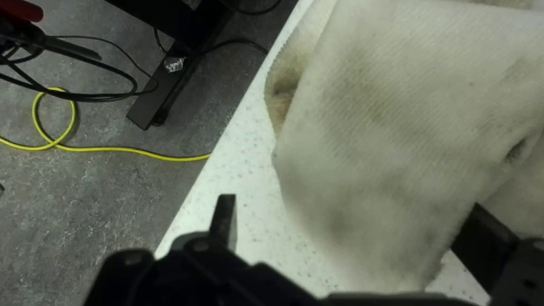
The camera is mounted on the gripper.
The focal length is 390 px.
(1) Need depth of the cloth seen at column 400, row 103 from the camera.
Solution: 5.6 in
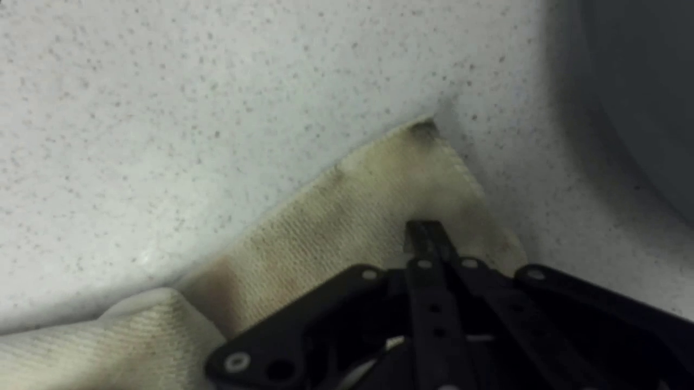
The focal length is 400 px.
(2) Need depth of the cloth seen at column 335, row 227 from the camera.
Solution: 6.5 in
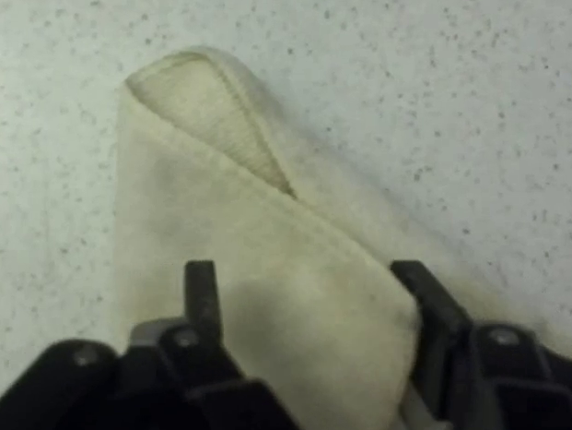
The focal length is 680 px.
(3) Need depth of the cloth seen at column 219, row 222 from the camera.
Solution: 7.0 in
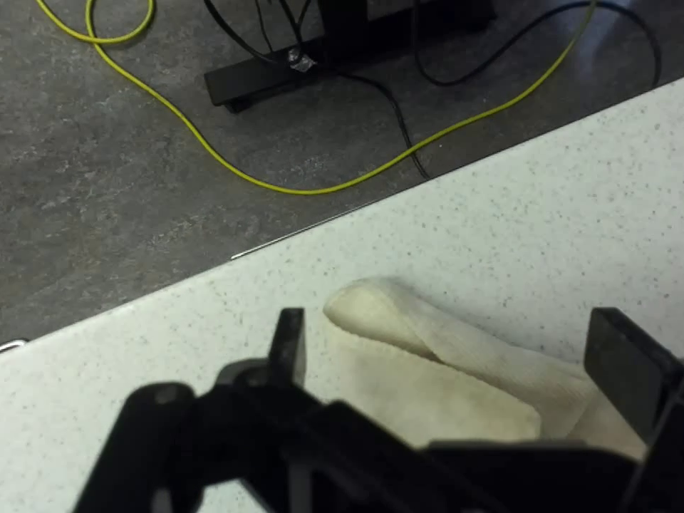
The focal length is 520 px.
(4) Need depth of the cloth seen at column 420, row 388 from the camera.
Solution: 9.5 in
